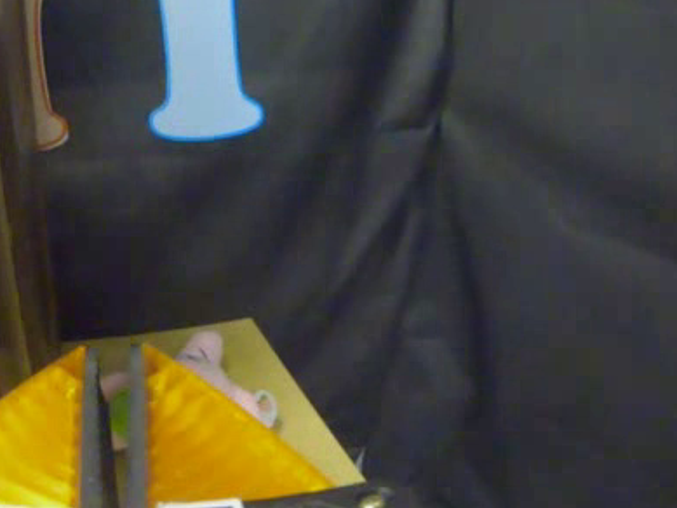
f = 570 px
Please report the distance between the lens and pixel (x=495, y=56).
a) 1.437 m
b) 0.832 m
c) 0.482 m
b
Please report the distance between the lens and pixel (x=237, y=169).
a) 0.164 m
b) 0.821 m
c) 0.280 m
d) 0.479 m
b
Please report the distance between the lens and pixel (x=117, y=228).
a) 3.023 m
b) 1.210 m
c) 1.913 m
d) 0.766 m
d
